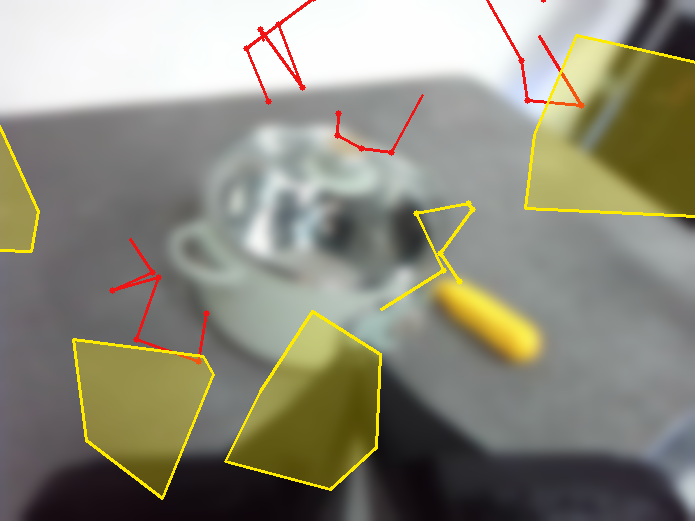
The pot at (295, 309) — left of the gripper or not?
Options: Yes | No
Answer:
Yes
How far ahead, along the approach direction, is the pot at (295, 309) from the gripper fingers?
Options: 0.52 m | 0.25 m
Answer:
0.25 m
